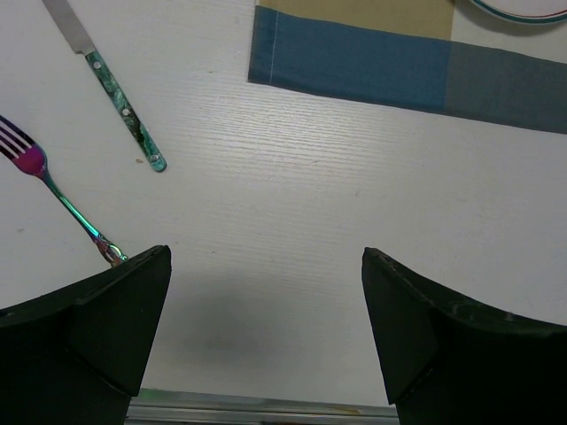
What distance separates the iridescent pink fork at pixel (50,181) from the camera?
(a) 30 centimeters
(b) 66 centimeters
(a) 30 centimeters
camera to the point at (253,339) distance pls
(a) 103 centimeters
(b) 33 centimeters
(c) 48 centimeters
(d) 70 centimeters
(b) 33 centimeters
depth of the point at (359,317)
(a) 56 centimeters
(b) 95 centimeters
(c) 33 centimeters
(c) 33 centimeters
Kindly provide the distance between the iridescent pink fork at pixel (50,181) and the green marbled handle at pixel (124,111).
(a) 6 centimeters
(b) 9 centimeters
(b) 9 centimeters
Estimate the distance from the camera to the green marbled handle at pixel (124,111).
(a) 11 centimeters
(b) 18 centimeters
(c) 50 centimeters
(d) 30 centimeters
(d) 30 centimeters
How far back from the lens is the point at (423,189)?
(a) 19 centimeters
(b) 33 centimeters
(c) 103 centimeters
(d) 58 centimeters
(b) 33 centimeters
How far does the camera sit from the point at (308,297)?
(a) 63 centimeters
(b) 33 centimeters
(b) 33 centimeters
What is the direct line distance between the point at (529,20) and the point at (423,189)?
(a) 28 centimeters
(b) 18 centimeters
(b) 18 centimeters
